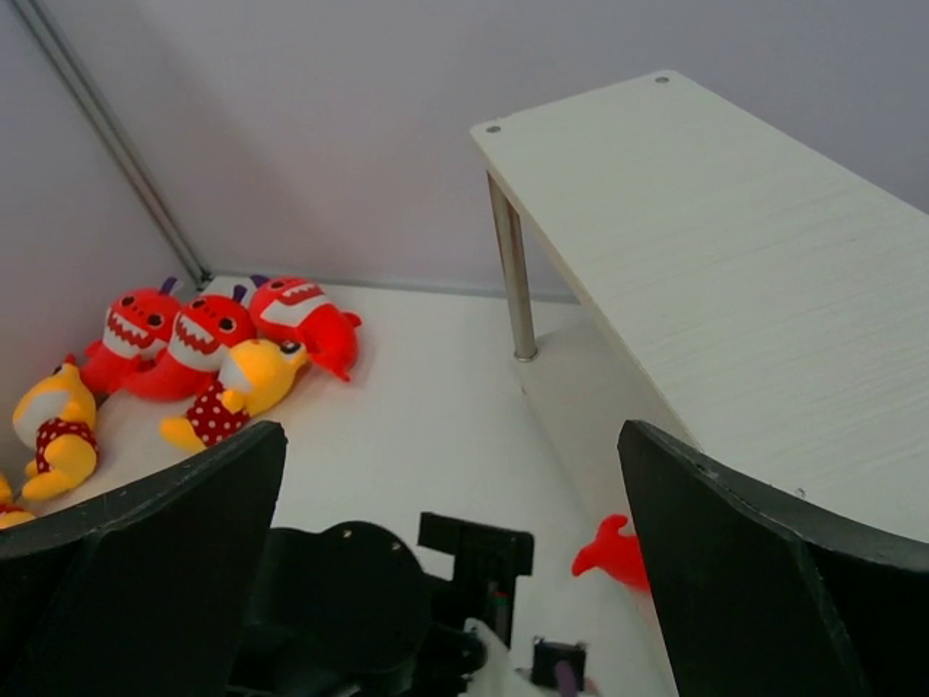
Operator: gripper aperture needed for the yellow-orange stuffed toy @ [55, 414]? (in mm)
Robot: 107 millimetres
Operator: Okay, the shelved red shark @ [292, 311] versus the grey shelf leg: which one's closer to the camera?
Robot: the grey shelf leg
